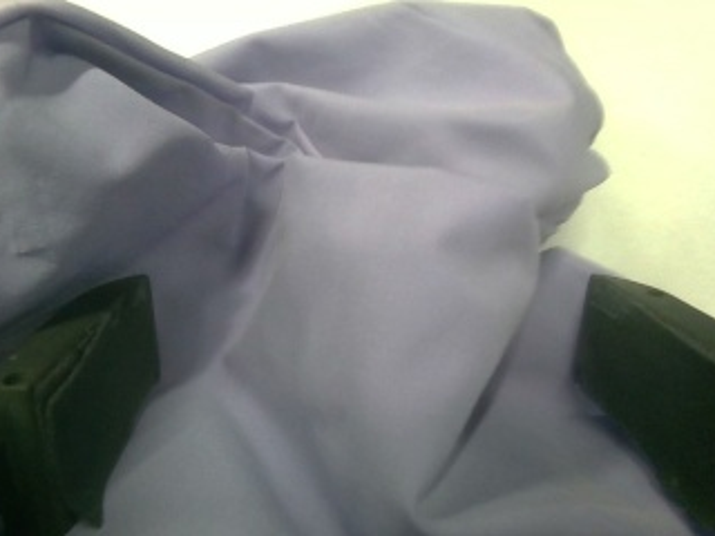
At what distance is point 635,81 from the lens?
0.699 ft

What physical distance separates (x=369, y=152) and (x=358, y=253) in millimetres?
27

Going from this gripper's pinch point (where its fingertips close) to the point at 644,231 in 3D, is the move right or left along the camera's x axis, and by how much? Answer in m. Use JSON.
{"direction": "right", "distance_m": 0.095}

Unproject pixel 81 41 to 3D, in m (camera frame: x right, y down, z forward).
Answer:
(-0.049, -0.040, 0.082)

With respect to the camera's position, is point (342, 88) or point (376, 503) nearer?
point (376, 503)

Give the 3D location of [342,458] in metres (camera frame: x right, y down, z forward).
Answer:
(-0.003, 0.033, 0.084)

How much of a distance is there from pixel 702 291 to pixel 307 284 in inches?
5.22

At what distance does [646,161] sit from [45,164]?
194mm

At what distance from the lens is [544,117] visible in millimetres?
98

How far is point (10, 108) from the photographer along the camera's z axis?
71 mm

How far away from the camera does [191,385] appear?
0.098 m

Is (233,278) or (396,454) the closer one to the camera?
(396,454)

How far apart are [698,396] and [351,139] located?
75 millimetres

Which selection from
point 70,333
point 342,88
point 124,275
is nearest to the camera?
point 70,333

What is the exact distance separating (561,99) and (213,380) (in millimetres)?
91

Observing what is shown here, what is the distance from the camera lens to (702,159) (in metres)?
0.191

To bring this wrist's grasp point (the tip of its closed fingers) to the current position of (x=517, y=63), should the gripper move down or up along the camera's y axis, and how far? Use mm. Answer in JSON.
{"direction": "up", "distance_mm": 50}

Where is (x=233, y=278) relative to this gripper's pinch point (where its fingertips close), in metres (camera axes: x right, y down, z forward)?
(-0.028, -0.005, -0.003)

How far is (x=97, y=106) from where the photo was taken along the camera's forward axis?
0.259 feet

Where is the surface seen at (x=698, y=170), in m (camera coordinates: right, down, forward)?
(0.124, -0.035, 0.187)

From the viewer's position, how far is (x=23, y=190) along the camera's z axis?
7.2cm

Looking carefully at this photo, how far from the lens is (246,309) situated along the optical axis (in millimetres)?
106

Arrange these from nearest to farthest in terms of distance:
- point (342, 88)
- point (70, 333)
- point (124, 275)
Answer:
point (70, 333), point (124, 275), point (342, 88)

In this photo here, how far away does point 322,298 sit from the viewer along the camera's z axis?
0.090 m

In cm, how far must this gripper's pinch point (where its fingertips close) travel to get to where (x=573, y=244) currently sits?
8.6

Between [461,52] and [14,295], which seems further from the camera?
[461,52]

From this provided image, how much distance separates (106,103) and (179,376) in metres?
0.055
